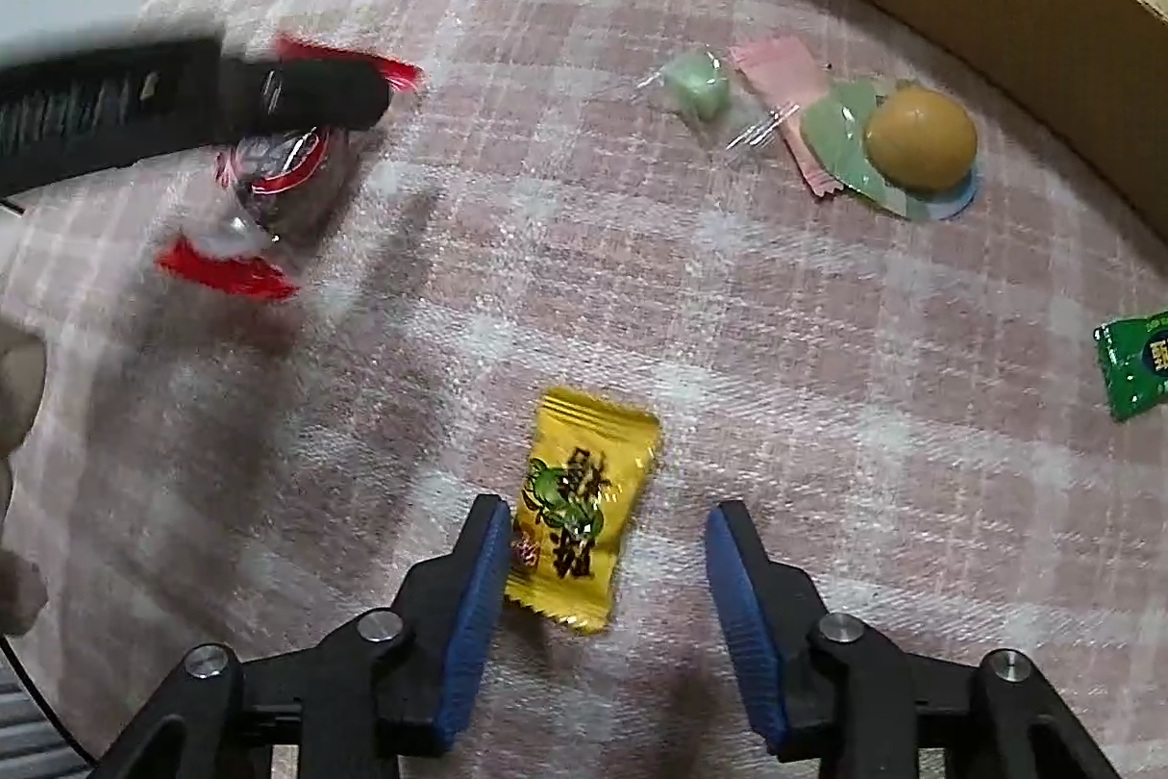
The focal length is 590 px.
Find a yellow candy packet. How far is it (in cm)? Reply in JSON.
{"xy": [580, 506], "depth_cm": 11.6}
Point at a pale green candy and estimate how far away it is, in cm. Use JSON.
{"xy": [695, 83], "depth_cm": 14.0}
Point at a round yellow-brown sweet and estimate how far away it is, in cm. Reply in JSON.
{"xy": [921, 136], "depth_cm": 12.1}
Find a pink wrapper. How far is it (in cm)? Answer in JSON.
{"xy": [777, 68], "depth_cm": 14.2}
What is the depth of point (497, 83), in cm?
15.9
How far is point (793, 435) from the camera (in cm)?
12.5
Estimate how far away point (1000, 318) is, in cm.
12.3
